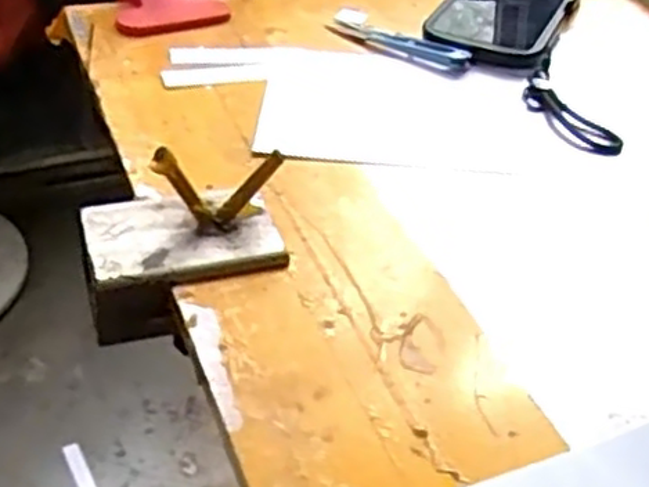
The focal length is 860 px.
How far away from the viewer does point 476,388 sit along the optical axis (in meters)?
0.329

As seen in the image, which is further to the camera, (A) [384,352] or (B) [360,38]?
(B) [360,38]

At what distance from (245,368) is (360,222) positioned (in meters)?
0.104

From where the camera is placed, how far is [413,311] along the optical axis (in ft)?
1.173

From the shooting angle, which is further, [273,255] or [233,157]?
[233,157]

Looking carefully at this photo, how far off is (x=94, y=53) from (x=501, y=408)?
320 mm

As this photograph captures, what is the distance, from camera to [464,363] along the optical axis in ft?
1.114

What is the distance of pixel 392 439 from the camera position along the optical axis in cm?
30.7

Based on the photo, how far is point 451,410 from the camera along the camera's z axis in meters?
0.319

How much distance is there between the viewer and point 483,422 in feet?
1.029

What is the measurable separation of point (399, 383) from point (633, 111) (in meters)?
0.381

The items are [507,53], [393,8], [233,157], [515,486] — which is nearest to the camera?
[515,486]

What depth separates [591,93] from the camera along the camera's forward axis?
2.055ft

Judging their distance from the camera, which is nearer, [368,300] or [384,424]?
[384,424]

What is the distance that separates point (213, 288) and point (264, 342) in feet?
0.121

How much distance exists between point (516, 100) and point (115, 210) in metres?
0.249

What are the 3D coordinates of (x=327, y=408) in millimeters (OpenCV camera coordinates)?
(1, 60, 317)

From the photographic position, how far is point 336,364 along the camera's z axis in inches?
13.13

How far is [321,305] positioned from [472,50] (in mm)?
250

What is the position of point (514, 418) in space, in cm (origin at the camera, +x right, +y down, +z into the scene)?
(7.1, 6.5, 31.6)

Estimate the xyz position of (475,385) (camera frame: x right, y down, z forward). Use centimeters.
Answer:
(5.9, 5.5, 33.0)

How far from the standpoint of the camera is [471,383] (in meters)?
0.330

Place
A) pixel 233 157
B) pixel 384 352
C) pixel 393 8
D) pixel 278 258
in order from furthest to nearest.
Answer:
1. pixel 393 8
2. pixel 233 157
3. pixel 278 258
4. pixel 384 352
